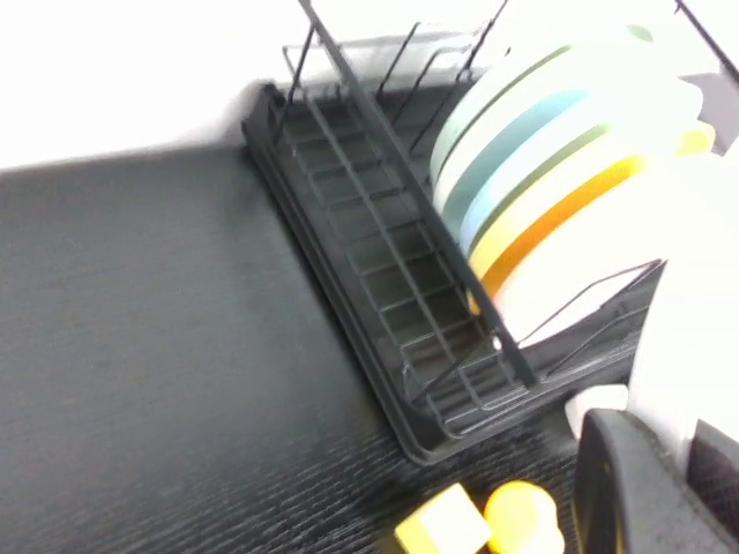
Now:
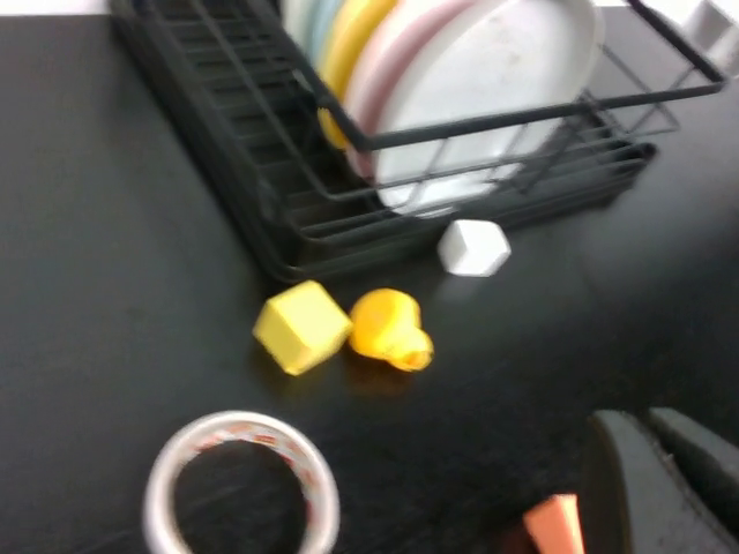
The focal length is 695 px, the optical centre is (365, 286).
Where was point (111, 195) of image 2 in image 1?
[252, 367]
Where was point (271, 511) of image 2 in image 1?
out of view
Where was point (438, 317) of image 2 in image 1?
[566, 494]
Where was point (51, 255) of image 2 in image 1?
[200, 446]
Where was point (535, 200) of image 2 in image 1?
hidden
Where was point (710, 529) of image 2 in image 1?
on the gripper
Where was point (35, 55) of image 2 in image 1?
[172, 199]
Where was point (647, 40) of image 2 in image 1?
out of view
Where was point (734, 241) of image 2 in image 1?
out of view
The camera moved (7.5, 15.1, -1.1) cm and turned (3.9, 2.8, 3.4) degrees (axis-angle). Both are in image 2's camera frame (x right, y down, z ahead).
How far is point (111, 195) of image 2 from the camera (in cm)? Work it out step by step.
Same point in image 1: (252, 367)
Lens distortion: small
With the camera's turn undone = (252, 367) rotated by (-3.9, -2.8, -3.4) degrees = (222, 424)
Disparity in y = 424 - 195 = 229 px
Pixels from centre = 424 - 286 = 138 px
Depth = (focal length * move down - pixels from centre * move ahead) / disparity = (695 * 15.1 - 138 * (-1.1)) / 229 = (10494.5 - (-151.8)) / 229 = 10646.3 / 229 = 46.5 cm
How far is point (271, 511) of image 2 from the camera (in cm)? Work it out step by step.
Same point in image 1: out of view, so can't triangulate
Depth by eye ~ 37.3 cm
